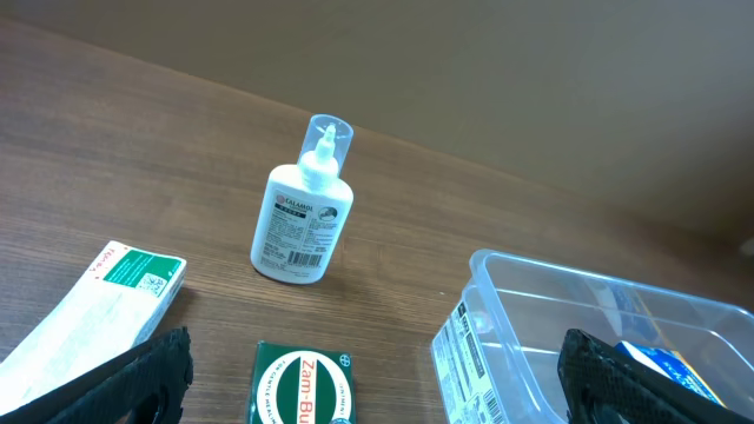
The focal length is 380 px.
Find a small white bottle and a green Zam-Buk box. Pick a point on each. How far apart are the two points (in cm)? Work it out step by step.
Small white bottle: at (308, 200), depth: about 26.4 cm
Green Zam-Buk box: at (302, 383), depth: about 22.4 cm
Gap in the image plane: about 10.9 cm
Depth gap = 26.4 - 22.4 = 4.0 cm
Distance = sqrt(gap in the image plane^2 + depth gap^2) = sqrt(10.9^2 + 4.0^2) = 11.6 cm
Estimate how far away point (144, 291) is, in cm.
23.1
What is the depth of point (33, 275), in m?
0.242
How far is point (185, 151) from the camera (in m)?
0.398
